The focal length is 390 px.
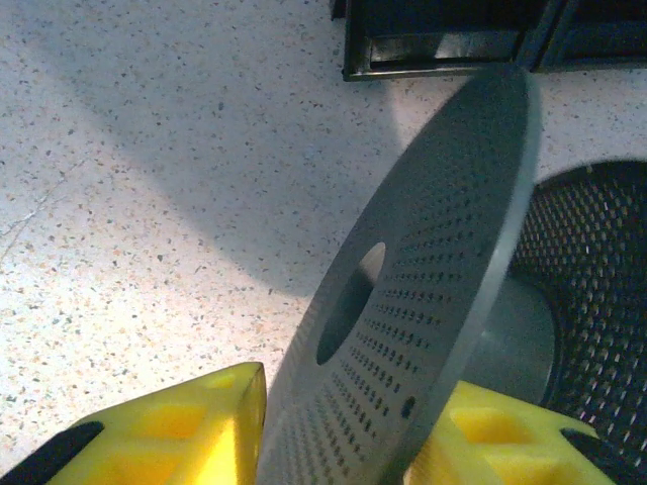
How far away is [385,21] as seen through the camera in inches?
8.85

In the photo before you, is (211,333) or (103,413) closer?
(103,413)

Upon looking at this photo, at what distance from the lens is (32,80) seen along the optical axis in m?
0.25

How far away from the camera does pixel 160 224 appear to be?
250 millimetres

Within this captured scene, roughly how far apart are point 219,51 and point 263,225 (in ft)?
0.39

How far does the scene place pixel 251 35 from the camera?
25.9 cm

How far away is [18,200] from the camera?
0.795 feet

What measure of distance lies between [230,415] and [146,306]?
0.20 m

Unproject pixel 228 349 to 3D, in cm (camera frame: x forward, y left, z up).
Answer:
(25.2, 6.1, -6.9)

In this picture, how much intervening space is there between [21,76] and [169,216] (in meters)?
0.13

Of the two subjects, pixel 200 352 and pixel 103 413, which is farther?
pixel 200 352

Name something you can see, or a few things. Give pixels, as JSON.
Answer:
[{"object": "grey spool", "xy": [425, 303]}]

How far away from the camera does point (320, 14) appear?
0.26m

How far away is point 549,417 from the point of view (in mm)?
67

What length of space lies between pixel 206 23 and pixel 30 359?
9.46 inches

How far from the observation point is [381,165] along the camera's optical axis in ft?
0.87

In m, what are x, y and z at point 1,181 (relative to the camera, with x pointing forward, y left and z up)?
(0.242, 0.200, 0.038)
